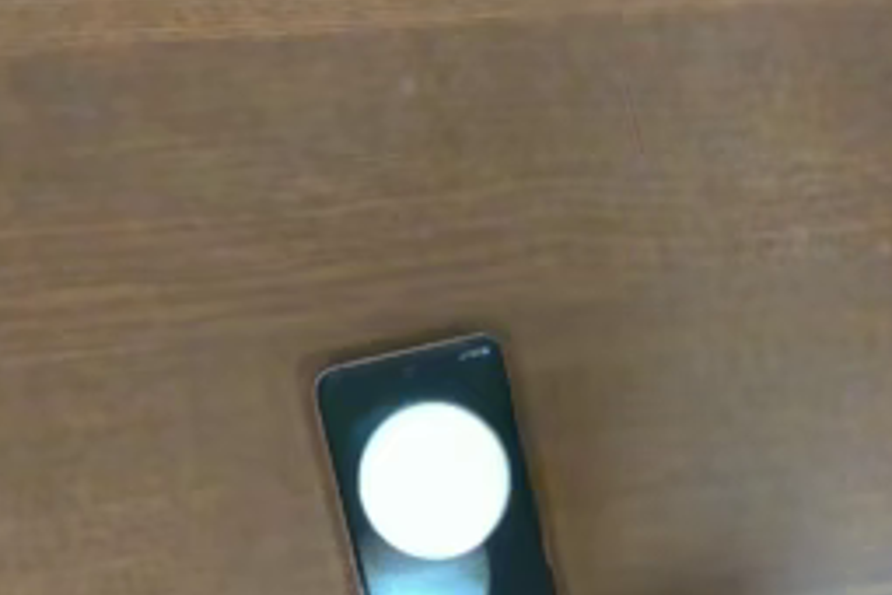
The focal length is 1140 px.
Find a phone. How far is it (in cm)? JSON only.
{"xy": [418, 407], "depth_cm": 40.8}
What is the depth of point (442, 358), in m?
0.41
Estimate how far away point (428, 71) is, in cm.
42.0
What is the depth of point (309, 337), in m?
0.41
